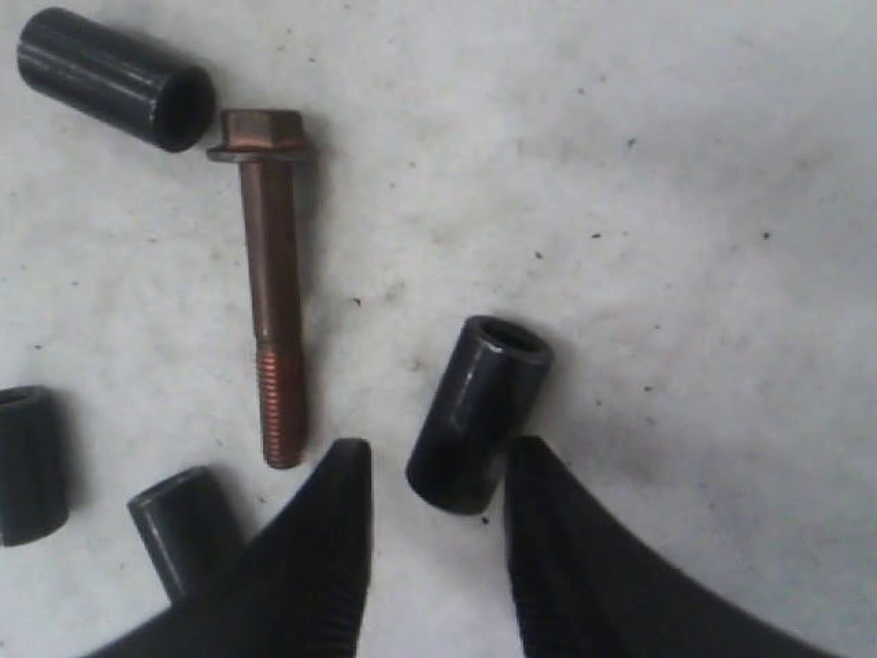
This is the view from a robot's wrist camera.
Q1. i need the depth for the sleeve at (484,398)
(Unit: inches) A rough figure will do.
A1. 5 in.

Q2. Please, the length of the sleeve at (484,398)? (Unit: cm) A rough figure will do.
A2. 4 cm.

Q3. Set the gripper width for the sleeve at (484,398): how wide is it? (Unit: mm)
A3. 17 mm.

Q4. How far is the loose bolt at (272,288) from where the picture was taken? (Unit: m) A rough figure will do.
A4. 0.13 m.

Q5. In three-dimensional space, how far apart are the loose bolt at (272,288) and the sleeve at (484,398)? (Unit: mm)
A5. 47 mm.

